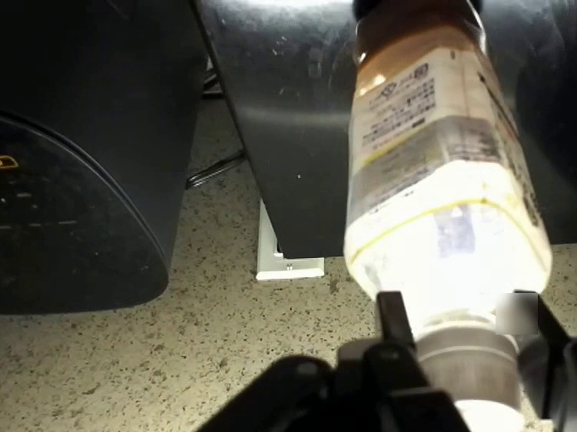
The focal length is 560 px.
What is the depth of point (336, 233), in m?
0.468
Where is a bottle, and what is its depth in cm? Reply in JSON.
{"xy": [442, 166], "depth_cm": 17.3}
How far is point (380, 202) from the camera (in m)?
0.181
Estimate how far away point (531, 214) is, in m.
0.180
